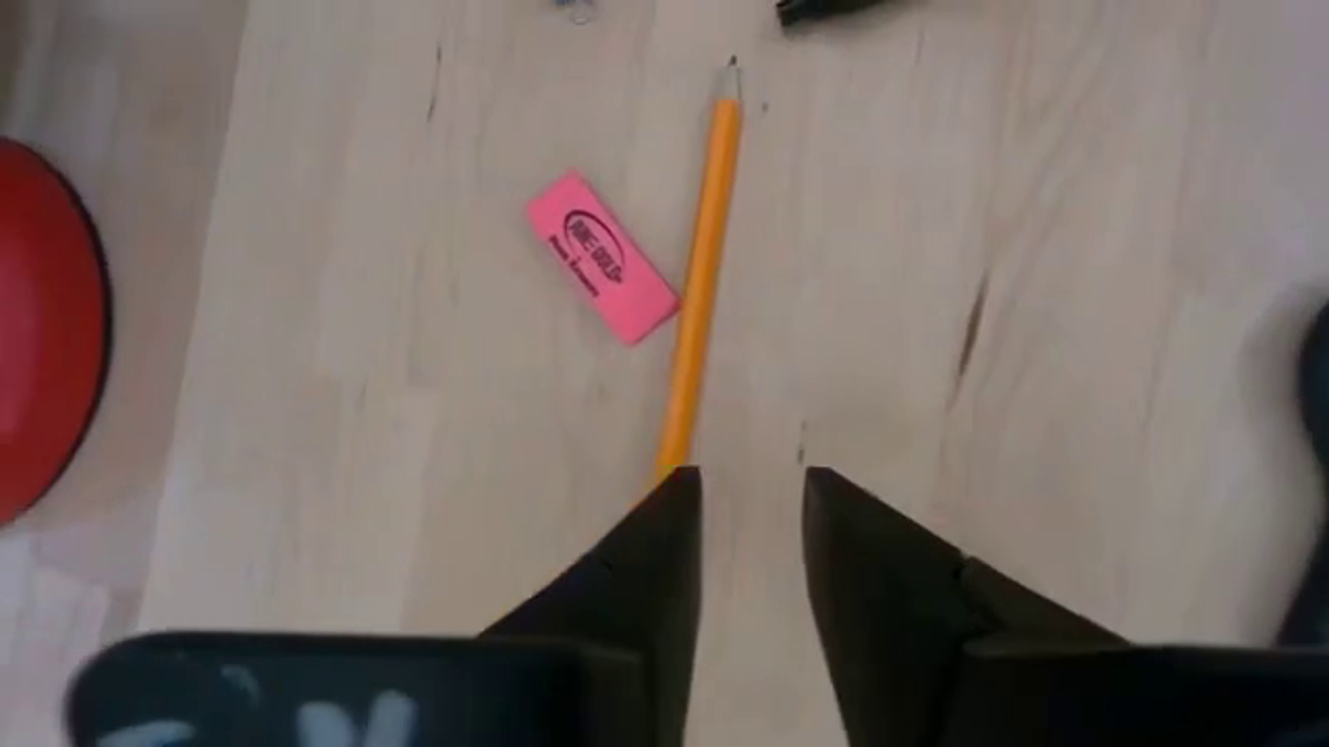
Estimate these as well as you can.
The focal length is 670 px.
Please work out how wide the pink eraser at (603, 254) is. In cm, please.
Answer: About 1.9 cm.
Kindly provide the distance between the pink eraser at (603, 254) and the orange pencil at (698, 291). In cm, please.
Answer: About 2.8 cm.
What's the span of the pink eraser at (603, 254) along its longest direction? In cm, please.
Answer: About 5.0 cm.
